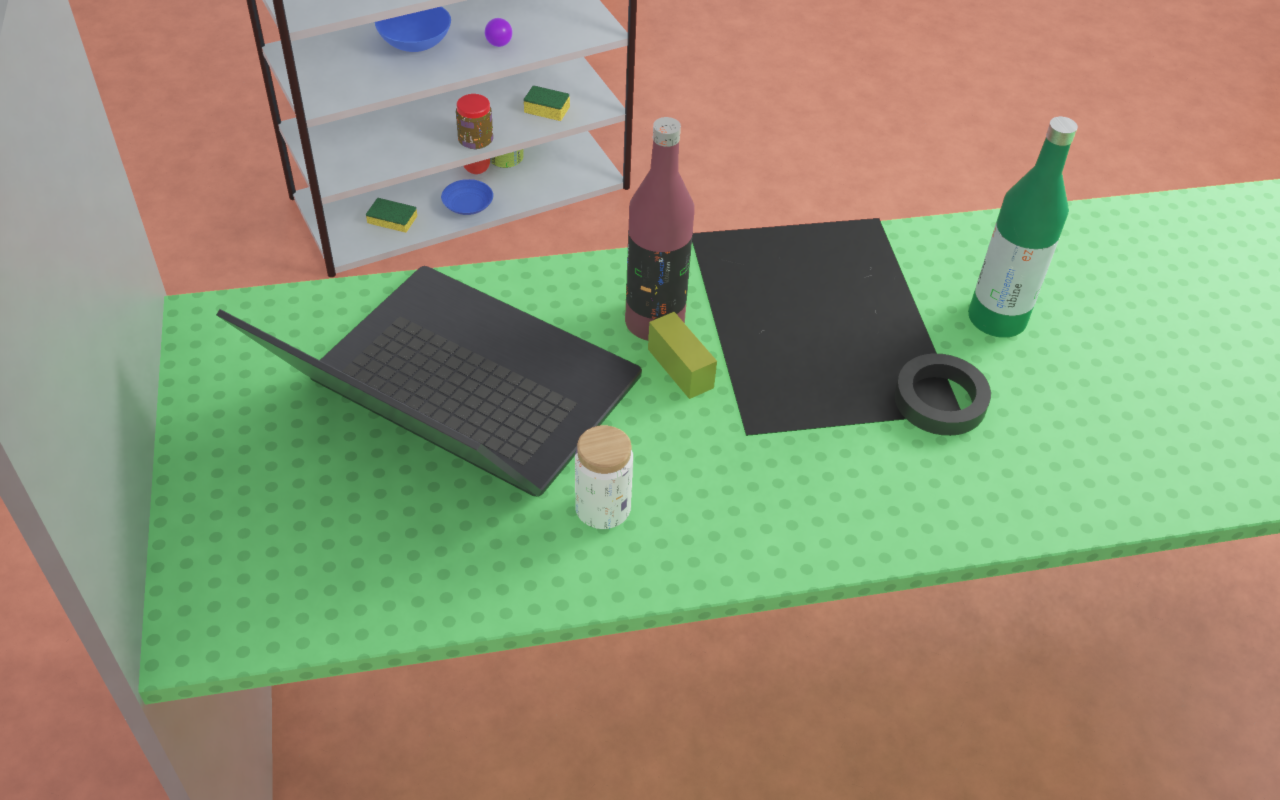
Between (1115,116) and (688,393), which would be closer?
(688,393)

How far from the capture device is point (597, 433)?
4.469 ft

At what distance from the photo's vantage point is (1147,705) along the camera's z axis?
2142mm

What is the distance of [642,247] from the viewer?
1.502m

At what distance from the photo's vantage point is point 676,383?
61.61 inches

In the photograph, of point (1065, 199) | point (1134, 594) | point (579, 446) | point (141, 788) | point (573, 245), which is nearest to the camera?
point (579, 446)

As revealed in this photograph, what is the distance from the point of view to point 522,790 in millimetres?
2006

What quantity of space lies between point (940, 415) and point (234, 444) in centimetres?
81.8

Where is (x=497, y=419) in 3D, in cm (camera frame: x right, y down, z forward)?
(-16.6, 2.3, 150.1)

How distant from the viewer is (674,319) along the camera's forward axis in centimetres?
157.0

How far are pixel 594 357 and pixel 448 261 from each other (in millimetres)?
1292

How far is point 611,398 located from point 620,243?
1361mm

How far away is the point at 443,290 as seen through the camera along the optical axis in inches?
64.59

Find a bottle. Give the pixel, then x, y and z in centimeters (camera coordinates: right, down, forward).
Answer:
[1024, 239], at (45.1, -18.8, 151.7)

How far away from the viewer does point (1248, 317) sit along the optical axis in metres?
1.677

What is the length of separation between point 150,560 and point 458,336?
0.443 metres

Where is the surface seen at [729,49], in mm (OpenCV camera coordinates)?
(232, -910, 3356)

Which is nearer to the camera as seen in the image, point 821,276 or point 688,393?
point 688,393
